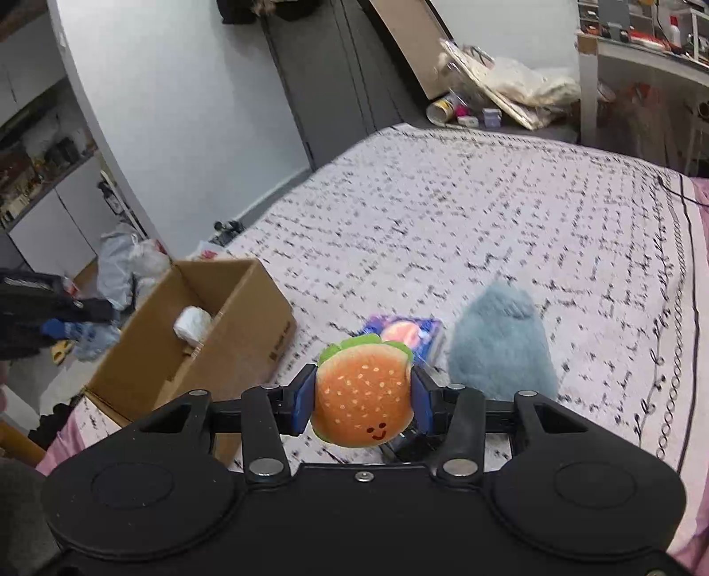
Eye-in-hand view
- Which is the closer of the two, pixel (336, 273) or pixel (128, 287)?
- Pixel (336, 273).
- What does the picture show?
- A black gripper holds a plush hamburger over a white patterned cloth, with an open cardboard box, a fluffy blue-grey object and a purple package nearby.
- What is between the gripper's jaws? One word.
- Hamburger
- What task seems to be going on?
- Picking up and moving a plush toy
